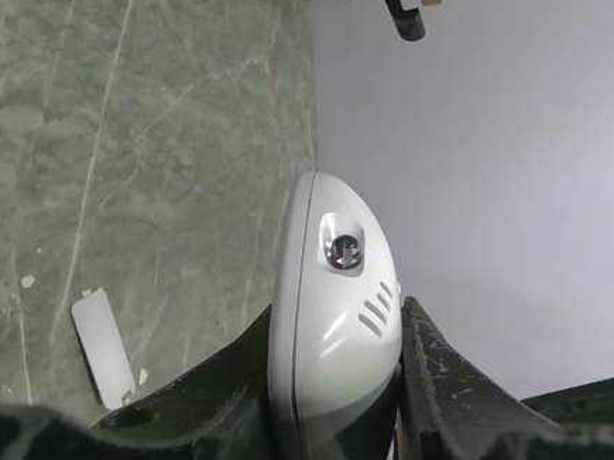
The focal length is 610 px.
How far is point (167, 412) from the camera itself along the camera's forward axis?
0.08m

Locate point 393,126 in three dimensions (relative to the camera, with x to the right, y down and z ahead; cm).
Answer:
(11.3, -13.4, 78.0)

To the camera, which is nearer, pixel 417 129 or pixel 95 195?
pixel 95 195

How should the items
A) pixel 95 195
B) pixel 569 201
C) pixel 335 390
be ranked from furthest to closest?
pixel 569 201 > pixel 95 195 > pixel 335 390

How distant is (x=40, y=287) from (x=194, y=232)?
15.5cm

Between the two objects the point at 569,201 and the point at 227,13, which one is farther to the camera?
the point at 569,201

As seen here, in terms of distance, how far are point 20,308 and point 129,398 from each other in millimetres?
89

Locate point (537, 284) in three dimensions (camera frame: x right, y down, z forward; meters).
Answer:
(0.285, 0.067, 0.727)

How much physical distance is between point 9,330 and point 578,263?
2.082 ft

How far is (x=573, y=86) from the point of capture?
2.350ft

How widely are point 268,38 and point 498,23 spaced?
312 mm

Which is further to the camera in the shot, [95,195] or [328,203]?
[95,195]

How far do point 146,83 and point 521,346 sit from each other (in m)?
0.55

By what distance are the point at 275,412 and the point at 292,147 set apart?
0.59m

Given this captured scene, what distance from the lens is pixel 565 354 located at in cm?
71.7

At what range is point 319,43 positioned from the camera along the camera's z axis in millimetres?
808

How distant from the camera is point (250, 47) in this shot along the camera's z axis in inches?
22.33

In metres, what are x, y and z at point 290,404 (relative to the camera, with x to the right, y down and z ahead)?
(-0.002, 0.025, 0.089)

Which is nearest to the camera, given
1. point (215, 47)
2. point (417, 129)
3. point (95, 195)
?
point (95, 195)

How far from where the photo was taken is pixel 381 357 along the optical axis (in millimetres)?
95

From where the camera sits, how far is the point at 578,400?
0.17 metres

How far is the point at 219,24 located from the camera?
505 mm

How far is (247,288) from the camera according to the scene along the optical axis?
525 millimetres
